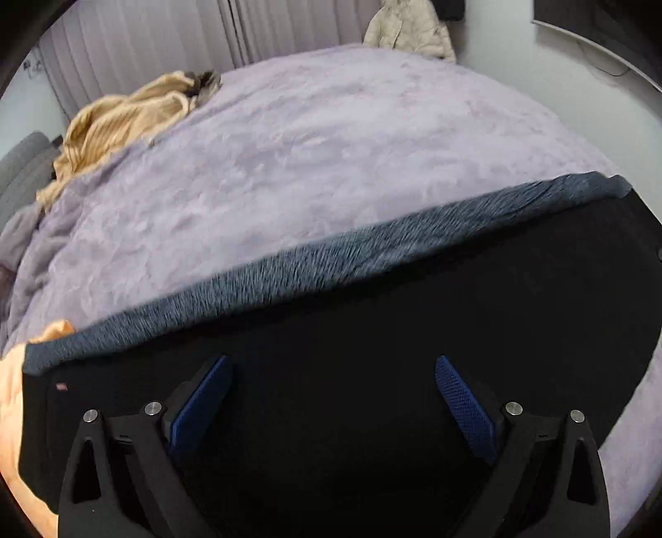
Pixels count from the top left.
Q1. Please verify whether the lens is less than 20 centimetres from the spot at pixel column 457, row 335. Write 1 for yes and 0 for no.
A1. 1

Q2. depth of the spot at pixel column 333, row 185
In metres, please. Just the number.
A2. 0.201

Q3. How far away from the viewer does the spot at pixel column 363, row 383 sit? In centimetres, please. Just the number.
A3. 10.7

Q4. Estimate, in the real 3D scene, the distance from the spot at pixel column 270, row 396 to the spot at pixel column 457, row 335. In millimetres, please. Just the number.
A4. 94

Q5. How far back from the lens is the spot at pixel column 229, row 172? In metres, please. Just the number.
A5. 0.245

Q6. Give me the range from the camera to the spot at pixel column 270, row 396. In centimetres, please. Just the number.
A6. 10.9

